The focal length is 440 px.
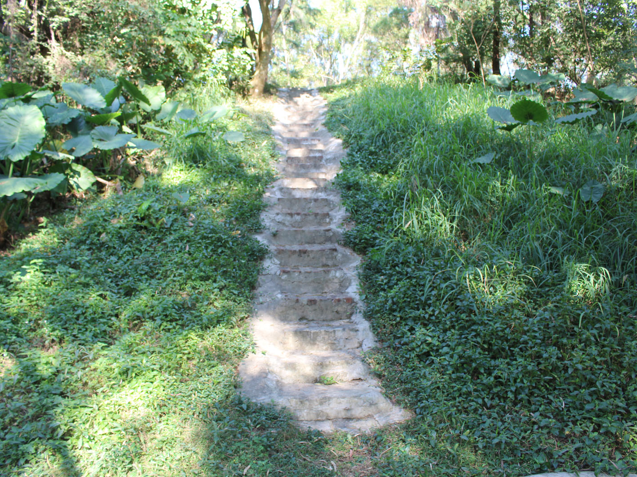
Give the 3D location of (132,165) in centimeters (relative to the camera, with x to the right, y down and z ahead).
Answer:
(-271, -107, 645)

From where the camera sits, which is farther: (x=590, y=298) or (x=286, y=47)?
(x=286, y=47)

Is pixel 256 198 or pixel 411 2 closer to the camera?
pixel 256 198

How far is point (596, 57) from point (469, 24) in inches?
99.5

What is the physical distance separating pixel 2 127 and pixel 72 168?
94 centimetres

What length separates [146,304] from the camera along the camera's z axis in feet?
13.4

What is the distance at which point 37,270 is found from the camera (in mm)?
4256

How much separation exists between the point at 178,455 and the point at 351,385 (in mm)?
1518

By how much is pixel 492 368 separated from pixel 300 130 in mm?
6817

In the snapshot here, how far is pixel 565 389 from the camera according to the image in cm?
327

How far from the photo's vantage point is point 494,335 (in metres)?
3.58

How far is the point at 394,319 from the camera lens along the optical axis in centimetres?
423

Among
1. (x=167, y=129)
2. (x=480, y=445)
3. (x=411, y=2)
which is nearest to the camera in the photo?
(x=480, y=445)

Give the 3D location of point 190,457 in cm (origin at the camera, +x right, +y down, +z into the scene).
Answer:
(-84, 143, 287)

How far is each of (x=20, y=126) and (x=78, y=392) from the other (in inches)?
133

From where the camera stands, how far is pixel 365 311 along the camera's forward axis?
4475 mm

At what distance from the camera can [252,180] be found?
6.45 meters

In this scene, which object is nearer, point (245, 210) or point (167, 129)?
point (245, 210)

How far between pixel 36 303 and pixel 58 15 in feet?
18.2

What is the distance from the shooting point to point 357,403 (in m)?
3.54

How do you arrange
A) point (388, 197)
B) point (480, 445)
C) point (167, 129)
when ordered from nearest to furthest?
point (480, 445), point (388, 197), point (167, 129)

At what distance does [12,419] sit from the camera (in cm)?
294

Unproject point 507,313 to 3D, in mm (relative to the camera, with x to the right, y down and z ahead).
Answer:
(1591, 628, 3670)
